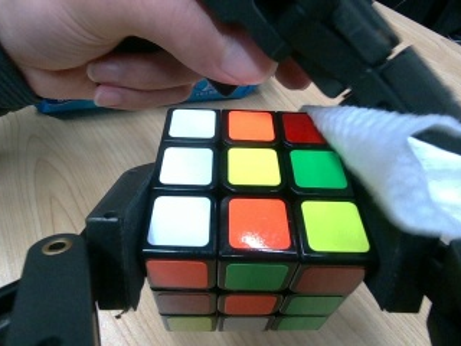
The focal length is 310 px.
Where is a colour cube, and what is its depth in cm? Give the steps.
Position in the image: (257, 253)
Edges: (147, 219), (362, 219)
Apparent size = 362 - 147 = 215 px
True size ~ 5.4 cm
Distance from the camera = focal length * true size / apparent size = 310 * 5.4 / 215 = 7.8 cm
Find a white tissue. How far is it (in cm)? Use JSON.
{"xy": [441, 191], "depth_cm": 8.6}
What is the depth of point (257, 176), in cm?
8.6
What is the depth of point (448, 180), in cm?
8.5
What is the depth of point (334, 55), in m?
0.083
